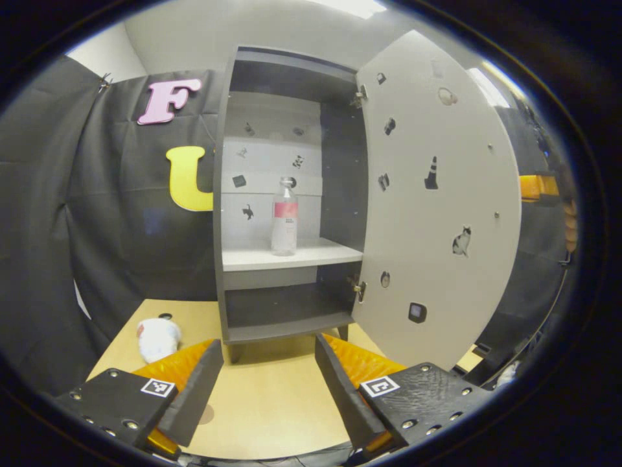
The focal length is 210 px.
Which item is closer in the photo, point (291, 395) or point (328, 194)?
point (291, 395)

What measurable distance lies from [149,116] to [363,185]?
926 millimetres

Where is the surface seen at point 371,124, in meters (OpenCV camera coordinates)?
(0.169, -0.309, 0.448)

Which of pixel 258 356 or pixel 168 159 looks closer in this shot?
pixel 258 356

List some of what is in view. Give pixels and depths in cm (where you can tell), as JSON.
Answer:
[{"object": "pale grey sticker-dotted cabinet door", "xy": [438, 207], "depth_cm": 31.8}, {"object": "tall grey open-fronted cabinet", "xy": [227, 194], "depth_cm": 62.0}, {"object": "pale wooden tabletop", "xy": [269, 402]}, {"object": "red band", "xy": [286, 209]}]

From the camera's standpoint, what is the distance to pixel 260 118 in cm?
61.8

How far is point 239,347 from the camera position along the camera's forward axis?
515mm

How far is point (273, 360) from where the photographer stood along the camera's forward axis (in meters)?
0.493

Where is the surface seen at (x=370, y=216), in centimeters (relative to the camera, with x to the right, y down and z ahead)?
(15.1, -4.8, 50.2)

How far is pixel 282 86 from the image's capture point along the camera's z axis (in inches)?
21.41

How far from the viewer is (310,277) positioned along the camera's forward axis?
0.794 metres

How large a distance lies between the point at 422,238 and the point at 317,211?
0.461 meters

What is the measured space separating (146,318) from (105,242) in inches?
16.19

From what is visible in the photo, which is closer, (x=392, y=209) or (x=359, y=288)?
(x=392, y=209)

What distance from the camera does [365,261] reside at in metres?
0.523

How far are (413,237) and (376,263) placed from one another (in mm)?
134

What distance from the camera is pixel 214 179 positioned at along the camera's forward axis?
0.335 metres

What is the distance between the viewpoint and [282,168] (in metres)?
0.682
